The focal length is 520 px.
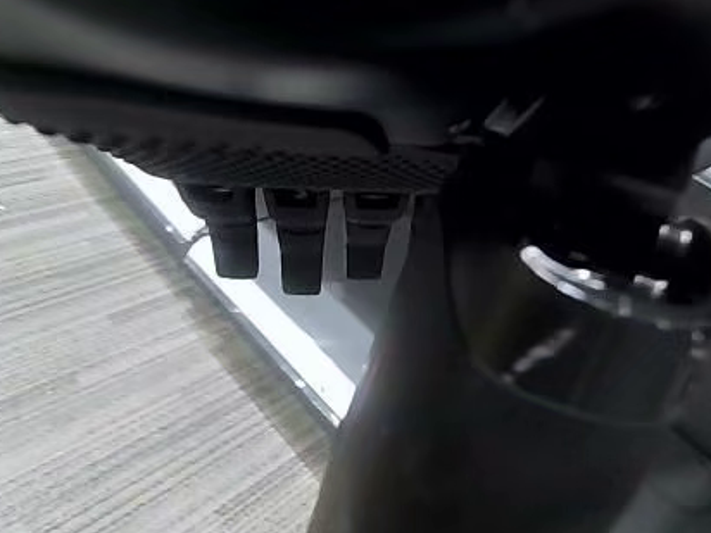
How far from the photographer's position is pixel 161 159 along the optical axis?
0.242ft

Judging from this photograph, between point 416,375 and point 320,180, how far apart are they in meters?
0.032

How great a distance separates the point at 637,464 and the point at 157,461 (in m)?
0.620

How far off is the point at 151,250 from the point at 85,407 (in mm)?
287

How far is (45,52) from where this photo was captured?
52 mm

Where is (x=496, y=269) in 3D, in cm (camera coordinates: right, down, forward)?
(1.6, 0.0, 6.1)

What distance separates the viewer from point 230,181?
0.274 feet

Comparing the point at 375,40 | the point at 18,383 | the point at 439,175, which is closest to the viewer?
the point at 375,40

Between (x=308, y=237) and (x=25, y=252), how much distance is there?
30.49 inches

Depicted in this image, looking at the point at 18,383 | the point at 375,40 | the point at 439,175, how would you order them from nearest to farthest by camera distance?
the point at 375,40 → the point at 439,175 → the point at 18,383

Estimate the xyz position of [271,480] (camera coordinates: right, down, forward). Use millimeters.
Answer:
(-99, 252, 613)

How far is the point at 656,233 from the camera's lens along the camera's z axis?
64 mm

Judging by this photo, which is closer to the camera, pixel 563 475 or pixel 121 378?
pixel 563 475

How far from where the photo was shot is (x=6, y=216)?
798 mm

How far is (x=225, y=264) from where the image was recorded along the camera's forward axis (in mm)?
143

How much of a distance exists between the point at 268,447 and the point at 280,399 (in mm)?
72

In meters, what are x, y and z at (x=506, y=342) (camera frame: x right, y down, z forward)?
(0.017, 0.009, 0.060)

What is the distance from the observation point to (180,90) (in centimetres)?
5.6

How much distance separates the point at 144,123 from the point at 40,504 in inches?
23.99

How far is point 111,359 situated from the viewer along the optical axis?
2.198 ft

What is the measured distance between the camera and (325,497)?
0.285ft

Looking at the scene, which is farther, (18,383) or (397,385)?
(18,383)

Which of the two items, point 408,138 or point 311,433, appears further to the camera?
point 311,433
